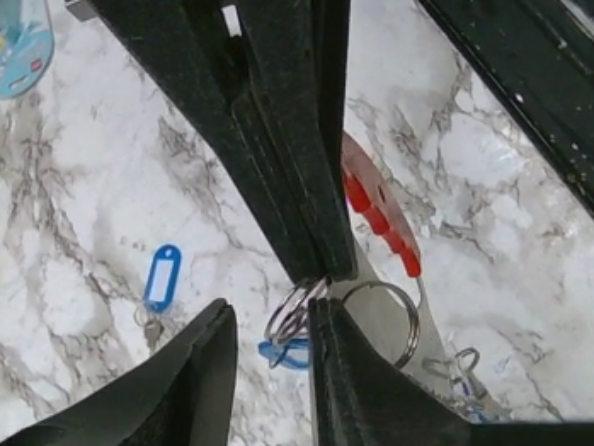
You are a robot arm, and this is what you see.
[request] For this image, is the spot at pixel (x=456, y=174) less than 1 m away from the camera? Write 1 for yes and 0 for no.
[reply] 1
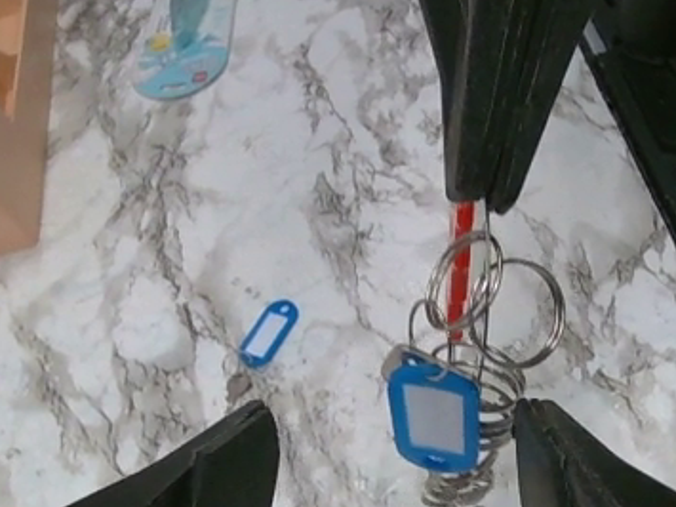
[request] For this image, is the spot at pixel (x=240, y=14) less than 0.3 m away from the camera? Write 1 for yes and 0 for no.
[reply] 0
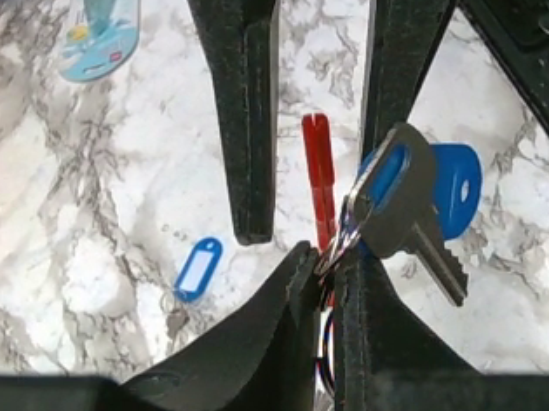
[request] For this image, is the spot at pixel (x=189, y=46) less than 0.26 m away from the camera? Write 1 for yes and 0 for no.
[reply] 0
